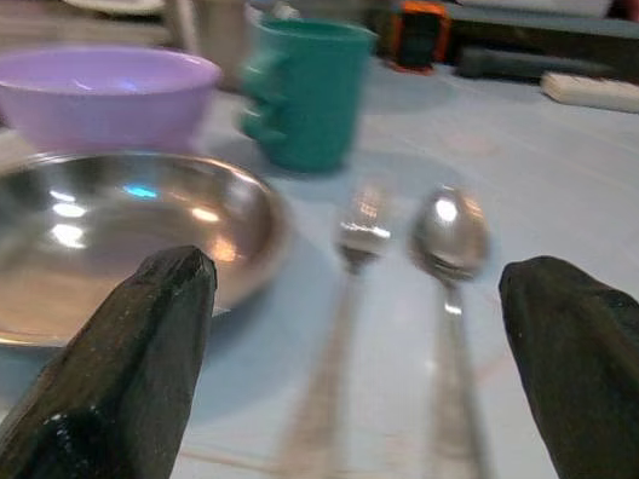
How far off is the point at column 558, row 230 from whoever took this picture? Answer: 0.305m.
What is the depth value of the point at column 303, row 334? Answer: 0.200m.
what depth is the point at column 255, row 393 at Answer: 0.173m.
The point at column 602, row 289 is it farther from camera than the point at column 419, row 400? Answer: No.
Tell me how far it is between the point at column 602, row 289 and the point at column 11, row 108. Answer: 0.272m.
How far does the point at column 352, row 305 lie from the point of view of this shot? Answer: 0.219m.
